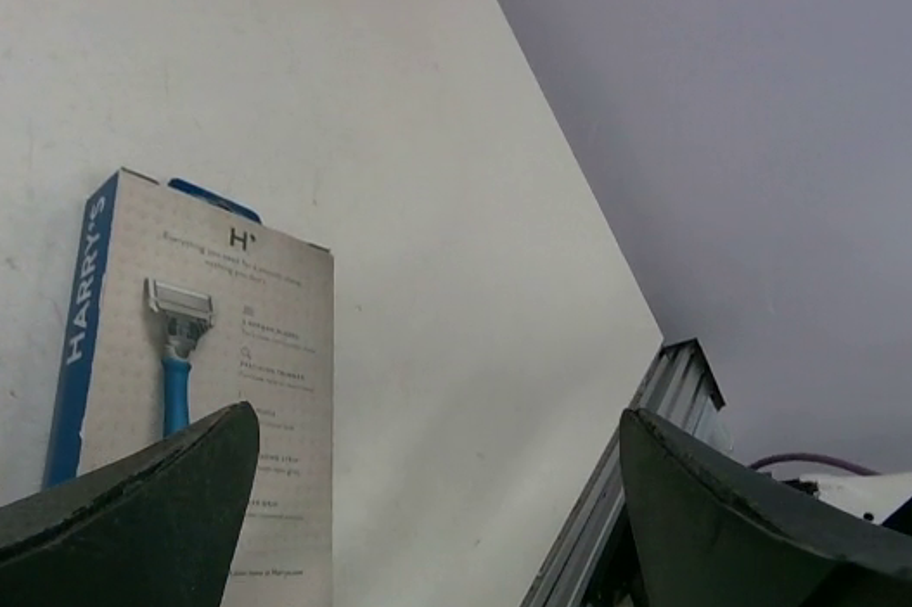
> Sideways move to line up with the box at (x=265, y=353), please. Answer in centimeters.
8.6cm to the left
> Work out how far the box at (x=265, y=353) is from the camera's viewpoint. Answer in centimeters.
30.9cm
